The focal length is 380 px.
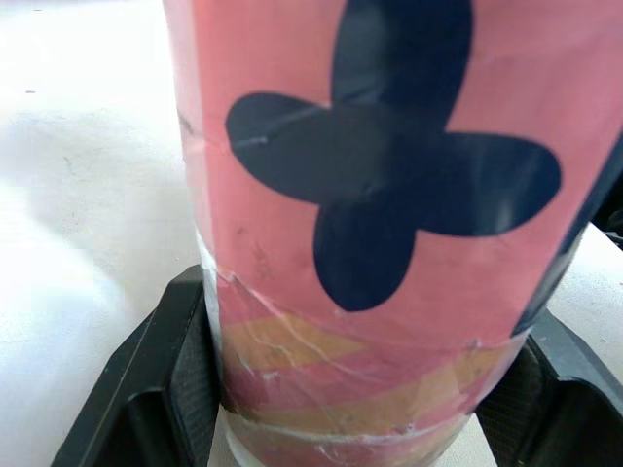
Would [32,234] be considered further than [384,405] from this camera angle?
Yes

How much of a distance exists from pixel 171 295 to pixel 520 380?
6.2cm

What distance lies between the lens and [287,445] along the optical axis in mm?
65

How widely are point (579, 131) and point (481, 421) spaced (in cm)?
5.9

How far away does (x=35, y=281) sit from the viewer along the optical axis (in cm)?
11.6

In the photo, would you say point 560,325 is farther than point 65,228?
No

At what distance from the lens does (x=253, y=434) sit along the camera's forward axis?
6.9cm

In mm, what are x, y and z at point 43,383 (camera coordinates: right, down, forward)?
(-67, 38, 95)

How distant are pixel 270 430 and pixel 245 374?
0.46 inches

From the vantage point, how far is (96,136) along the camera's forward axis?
0.581 feet

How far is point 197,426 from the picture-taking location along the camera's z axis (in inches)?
2.55

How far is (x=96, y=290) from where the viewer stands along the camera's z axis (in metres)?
0.12

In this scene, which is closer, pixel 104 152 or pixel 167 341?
pixel 167 341

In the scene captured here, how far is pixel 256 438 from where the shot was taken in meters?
0.07

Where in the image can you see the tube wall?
(389, 196)

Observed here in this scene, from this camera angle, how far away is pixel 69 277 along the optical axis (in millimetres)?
118

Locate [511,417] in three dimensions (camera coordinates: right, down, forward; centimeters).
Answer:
(3.5, 3.2, 6.6)

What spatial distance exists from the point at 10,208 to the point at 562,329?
172 mm
